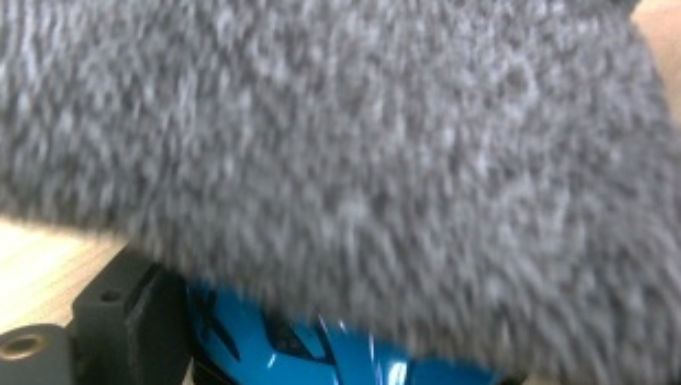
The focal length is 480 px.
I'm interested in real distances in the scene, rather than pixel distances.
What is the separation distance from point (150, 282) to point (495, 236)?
48mm

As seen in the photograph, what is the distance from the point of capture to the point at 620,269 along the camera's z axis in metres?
0.056

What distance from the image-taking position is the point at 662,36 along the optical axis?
16.0cm

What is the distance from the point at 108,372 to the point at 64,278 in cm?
5.7

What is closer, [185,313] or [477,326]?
[477,326]

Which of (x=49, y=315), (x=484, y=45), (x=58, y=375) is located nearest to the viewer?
(x=58, y=375)

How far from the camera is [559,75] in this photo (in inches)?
2.72

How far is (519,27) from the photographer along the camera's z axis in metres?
0.074

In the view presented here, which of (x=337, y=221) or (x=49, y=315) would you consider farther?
(x=49, y=315)

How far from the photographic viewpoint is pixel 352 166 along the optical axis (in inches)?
2.31

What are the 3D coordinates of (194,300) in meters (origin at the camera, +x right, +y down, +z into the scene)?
(-0.025, 0.018, 0.080)

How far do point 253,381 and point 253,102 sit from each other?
45 mm

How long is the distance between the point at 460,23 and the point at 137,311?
6.2 cm

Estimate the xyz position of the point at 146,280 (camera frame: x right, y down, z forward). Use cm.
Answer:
(-2.9, 1.3, 6.8)

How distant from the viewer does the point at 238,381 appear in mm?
76

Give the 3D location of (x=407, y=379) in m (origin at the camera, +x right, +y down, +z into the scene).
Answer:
(0.010, 0.029, 0.073)

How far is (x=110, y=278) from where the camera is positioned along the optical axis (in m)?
0.068

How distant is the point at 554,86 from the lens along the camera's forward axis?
68 mm

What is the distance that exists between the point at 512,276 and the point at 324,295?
0.072 ft

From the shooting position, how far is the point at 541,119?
0.212 ft

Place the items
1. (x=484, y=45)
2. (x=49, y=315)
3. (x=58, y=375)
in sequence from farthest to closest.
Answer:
(x=49, y=315), (x=484, y=45), (x=58, y=375)

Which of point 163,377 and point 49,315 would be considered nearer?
point 163,377

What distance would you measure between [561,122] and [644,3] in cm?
13.8
